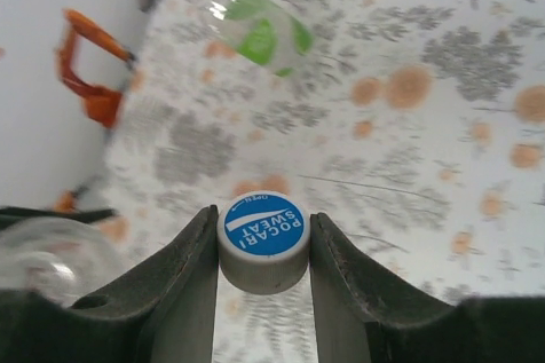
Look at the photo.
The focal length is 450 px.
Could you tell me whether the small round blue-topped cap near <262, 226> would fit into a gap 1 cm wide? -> no
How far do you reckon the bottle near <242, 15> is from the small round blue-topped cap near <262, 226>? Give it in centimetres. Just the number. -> 31
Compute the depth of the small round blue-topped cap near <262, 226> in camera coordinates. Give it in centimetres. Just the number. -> 13
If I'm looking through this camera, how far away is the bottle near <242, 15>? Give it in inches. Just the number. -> 16
